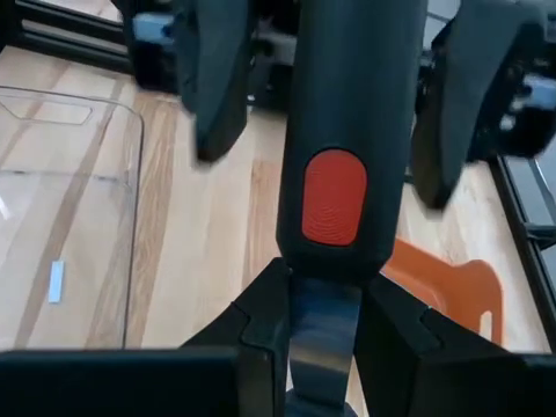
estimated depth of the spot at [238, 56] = 0.111 metres.
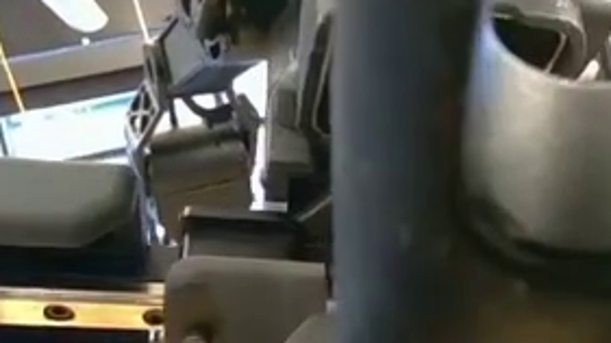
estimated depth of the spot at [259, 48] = 0.256 metres.
